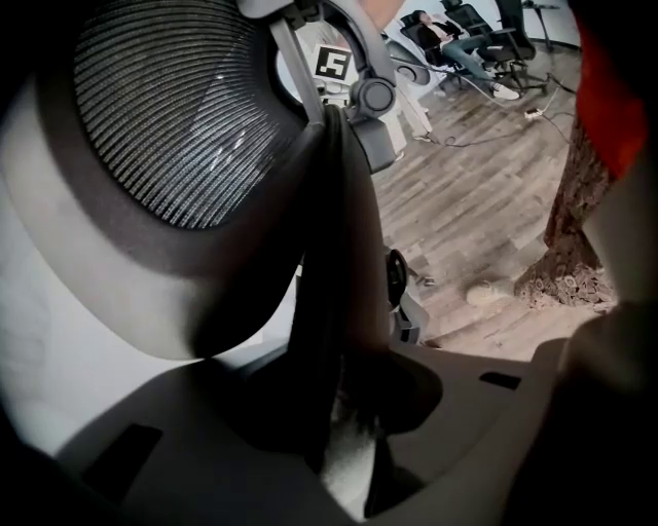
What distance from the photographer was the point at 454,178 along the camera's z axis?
862 mm

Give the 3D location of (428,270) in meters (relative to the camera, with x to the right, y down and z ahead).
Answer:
(0.622, 0.050, 0.869)

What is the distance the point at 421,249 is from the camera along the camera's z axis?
942 millimetres

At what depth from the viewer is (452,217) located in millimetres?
829

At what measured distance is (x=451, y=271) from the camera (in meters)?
0.761

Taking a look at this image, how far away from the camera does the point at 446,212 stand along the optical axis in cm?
86.8

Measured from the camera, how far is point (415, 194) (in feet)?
3.560

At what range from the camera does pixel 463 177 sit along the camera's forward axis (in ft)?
2.672

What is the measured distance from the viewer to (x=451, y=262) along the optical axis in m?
0.774

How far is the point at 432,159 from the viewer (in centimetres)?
104.0
